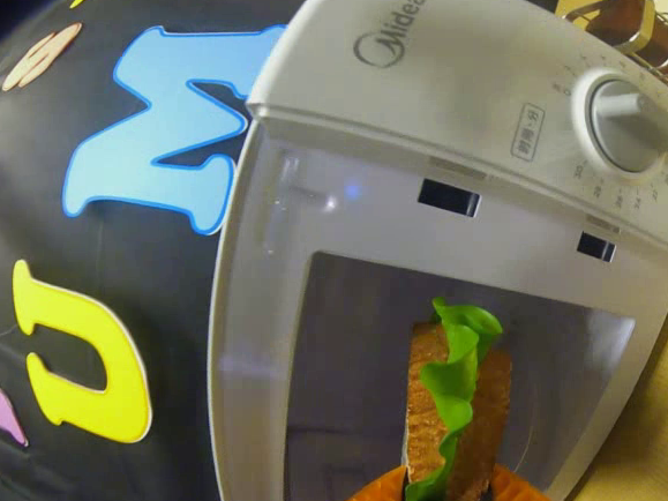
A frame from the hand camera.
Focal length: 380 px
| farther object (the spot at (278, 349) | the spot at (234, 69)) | spot at (234, 69) |
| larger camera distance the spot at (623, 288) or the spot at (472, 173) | spot at (623, 288) |
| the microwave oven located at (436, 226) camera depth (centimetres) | 12.2 |
